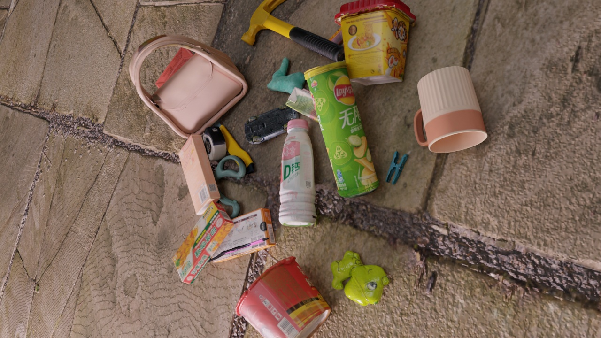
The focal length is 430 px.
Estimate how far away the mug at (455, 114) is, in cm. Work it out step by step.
Edge pixels: (449, 66), (449, 152)
True span ≈ 13.2 cm
Span in pixels = 152 - 66 = 86 px
Distance = focal length * true span / span in pixels = 430 * 13.2 / 86 = 66.0 cm
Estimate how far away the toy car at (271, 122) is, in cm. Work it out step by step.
Edge pixels: (245, 134), (298, 114)
True span ≈ 11.6 cm
Span in pixels = sqrt((298 - 245)^2 + (134 - 114)^2) = 57 px
Distance = focal length * true span / span in pixels = 430 * 11.6 / 57 = 87.5 cm
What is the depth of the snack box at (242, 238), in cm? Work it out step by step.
Edge pixels: (209, 260), (275, 240)
True span ≈ 14.0 cm
Span in pixels = sqrt((275 - 209)^2 + (260 - 240)^2) = 69 px
Distance = focal length * true span / span in pixels = 430 * 14.0 / 69 = 87.2 cm
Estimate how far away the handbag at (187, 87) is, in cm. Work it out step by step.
Edge pixels: (149, 39), (219, 118)
True span ≈ 21.9 cm
Span in pixels = sqrt((219 - 149)^2 + (118 - 39)^2) = 106 px
Distance = focal length * true span / span in pixels = 430 * 21.9 / 106 = 88.8 cm
